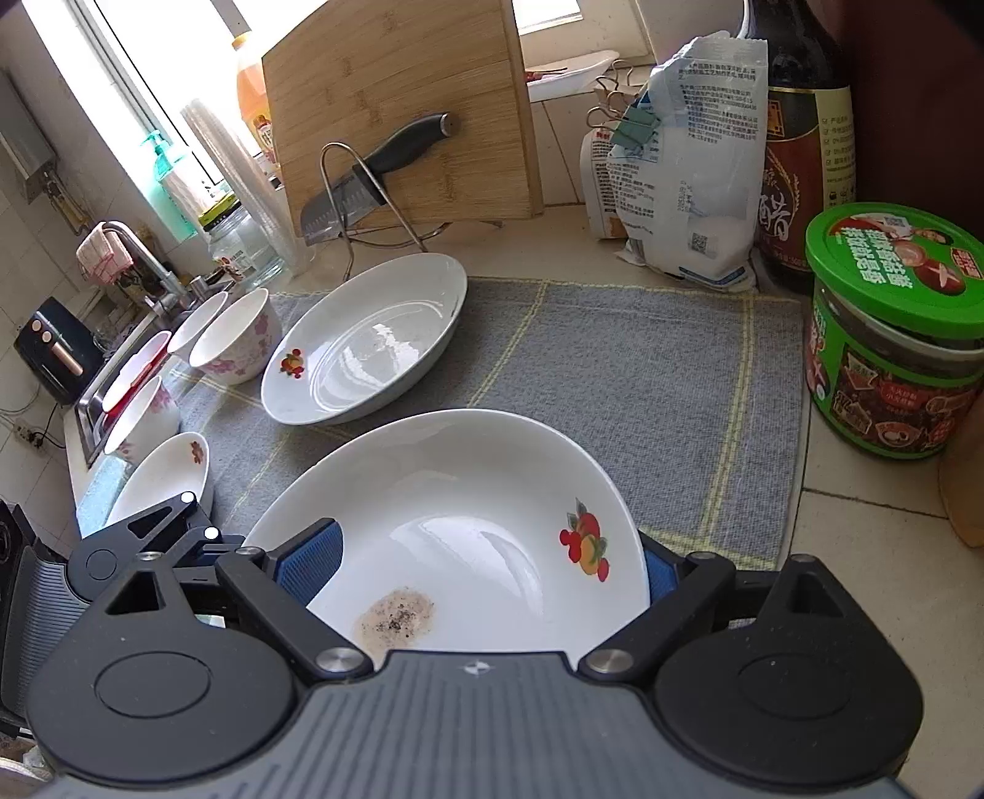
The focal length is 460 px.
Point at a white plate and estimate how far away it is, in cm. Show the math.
Location: (374, 337)
Endpoints: (270, 415), (464, 269)
Span in the image = √((464 - 270)² + (415 - 269)²) = 243 px
True span ≈ 17.5 cm
Depth = focal length · true span / span in the image = 460 · 17.5 / 243 = 33.1 cm
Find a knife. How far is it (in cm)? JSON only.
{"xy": [357, 195], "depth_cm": 38.7}
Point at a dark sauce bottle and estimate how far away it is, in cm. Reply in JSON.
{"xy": [807, 176], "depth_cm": 16.4}
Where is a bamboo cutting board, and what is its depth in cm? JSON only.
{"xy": [363, 67], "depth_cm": 30.6}
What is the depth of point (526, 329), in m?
0.299
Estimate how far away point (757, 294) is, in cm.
23.1
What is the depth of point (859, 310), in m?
0.118
